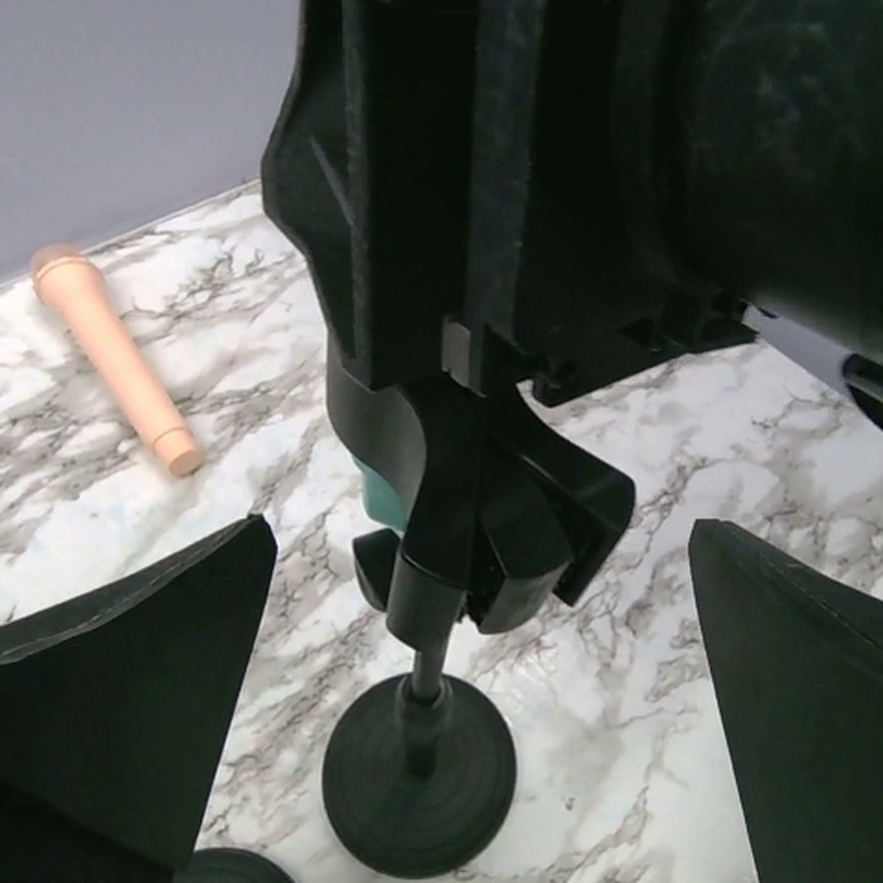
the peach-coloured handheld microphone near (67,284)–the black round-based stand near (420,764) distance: 17.6 in
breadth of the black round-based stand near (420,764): 4.3 in
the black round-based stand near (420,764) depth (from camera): 15.1 in
